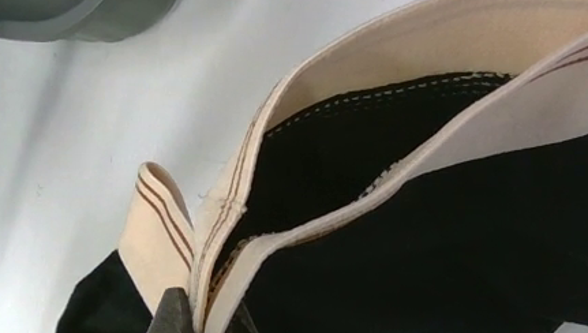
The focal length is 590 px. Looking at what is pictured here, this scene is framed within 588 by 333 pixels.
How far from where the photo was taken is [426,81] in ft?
0.536

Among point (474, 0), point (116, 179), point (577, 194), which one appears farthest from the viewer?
point (116, 179)

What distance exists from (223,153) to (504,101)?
18.0cm

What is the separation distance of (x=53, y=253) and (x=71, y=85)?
0.101 metres

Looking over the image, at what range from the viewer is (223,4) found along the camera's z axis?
0.310 m

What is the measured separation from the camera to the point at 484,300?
21.3cm

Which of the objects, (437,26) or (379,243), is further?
(379,243)

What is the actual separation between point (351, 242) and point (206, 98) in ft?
0.425

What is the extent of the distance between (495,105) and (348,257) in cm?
9.3

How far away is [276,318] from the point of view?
8.38 inches

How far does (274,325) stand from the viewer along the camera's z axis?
21.3 centimetres

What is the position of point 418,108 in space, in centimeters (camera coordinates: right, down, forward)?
(3.3, -1.5, 16.7)

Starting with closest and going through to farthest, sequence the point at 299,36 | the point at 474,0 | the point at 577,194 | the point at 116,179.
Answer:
the point at 474,0, the point at 577,194, the point at 299,36, the point at 116,179

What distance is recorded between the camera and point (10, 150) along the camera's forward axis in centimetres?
36.0

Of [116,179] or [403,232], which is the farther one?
[116,179]

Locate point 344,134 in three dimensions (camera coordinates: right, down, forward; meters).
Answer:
(0.013, -0.008, 0.166)

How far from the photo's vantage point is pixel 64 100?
0.346 m

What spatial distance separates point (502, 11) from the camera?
153 millimetres

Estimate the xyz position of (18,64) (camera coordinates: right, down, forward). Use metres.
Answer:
(-0.177, -0.066, 0.367)

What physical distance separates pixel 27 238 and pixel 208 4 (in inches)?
6.91

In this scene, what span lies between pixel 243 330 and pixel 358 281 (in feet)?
0.370

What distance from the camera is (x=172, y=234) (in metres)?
0.162

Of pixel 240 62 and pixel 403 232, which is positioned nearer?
pixel 403 232
